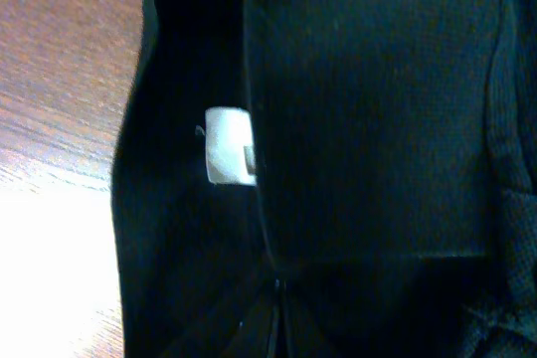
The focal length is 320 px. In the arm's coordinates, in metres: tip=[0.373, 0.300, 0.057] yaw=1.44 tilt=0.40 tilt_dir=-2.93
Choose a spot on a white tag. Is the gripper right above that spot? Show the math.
White tag: at (228, 122)
Spot straight below the gripper: (298, 242)
Error right in the picture: about -0.027 m
Error up in the picture: about 0.055 m
Picture right, in the arm's axes = (cos(yaw), sin(yaw)) = (cos(1.44), sin(1.44)) = (0.130, 0.991)
Picture up, in the arm's axes = (-sin(yaw), cos(yaw)) = (-0.991, 0.130)
Move = error right * picture right + error up * picture up = -0.027 * (0.130, 0.991) + 0.055 * (-0.991, 0.130) = (-0.058, -0.020) m
New position = tip + move = (0.373, 0.300) + (-0.058, -0.020) = (0.315, 0.280) m
Distance to move = sqrt((-0.058)^2 + (-0.020)^2) = 0.061 m
Lined up (within 0.02 m)? 0.061 >= 0.02, so no
